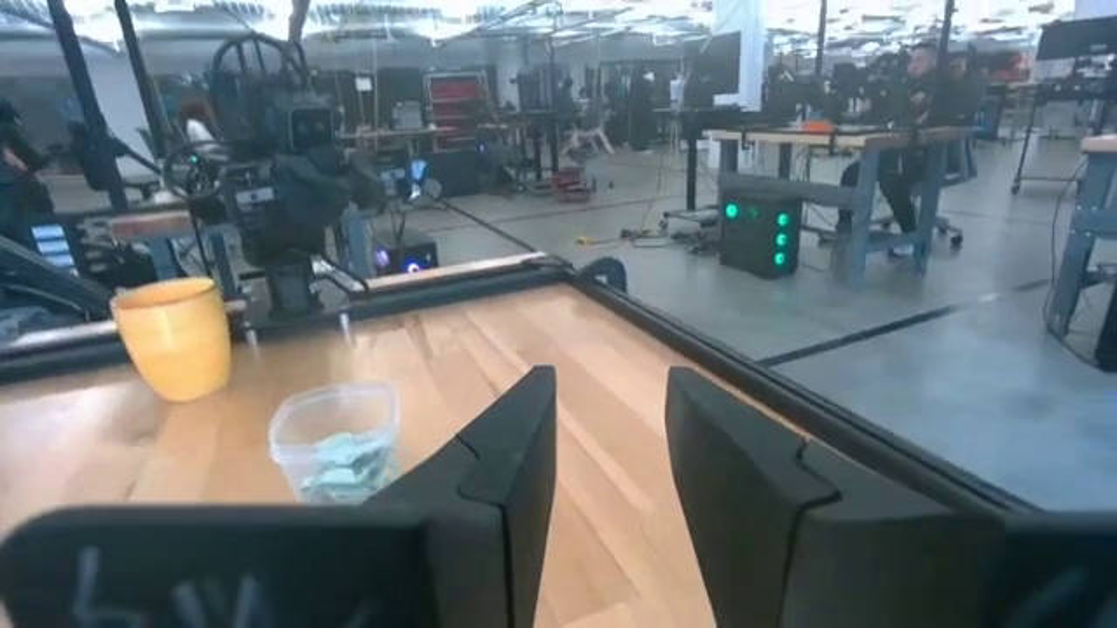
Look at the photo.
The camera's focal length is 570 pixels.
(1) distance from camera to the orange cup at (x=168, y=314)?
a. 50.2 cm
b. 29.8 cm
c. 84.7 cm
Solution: a
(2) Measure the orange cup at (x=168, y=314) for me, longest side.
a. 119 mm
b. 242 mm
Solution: a
